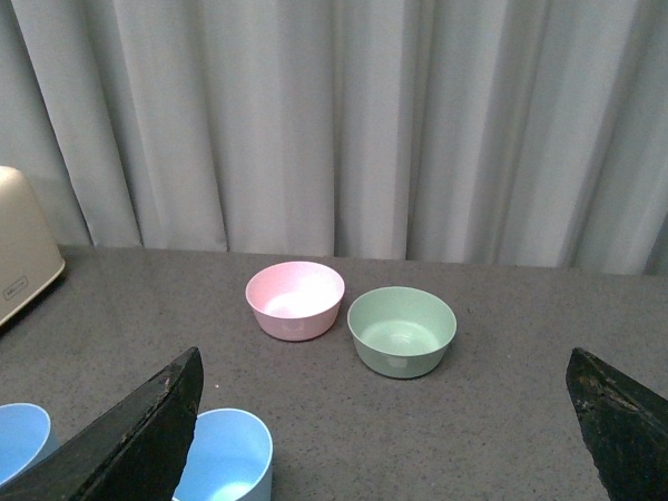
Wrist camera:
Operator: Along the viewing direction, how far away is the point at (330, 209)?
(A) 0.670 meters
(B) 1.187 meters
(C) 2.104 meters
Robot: (A) 0.670 meters
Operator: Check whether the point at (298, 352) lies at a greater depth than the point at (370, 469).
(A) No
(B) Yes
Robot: (B) Yes
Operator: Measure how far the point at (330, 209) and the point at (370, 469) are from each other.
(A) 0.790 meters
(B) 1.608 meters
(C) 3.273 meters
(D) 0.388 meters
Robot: (D) 0.388 meters
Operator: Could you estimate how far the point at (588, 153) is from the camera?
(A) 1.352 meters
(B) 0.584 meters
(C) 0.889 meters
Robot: (B) 0.584 meters
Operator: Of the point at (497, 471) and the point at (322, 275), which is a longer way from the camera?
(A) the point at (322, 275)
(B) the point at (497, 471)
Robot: (A) the point at (322, 275)
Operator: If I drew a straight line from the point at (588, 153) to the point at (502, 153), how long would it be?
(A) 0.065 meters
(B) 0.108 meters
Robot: (B) 0.108 meters
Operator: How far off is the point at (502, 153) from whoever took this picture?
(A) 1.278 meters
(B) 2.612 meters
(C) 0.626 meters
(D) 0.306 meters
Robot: (C) 0.626 meters
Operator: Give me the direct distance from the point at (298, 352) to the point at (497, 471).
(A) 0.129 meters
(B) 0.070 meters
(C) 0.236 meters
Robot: (C) 0.236 meters
